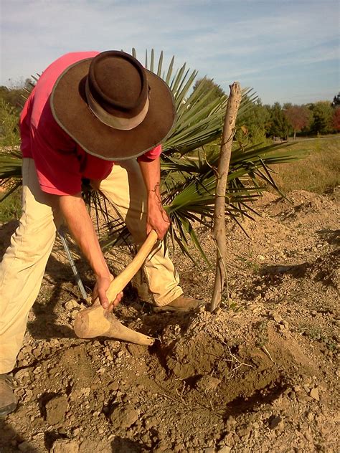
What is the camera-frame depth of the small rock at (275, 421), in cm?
200.6
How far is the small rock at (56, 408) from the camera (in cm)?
230.1
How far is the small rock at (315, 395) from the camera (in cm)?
215.0
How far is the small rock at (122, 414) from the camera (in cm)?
218.4
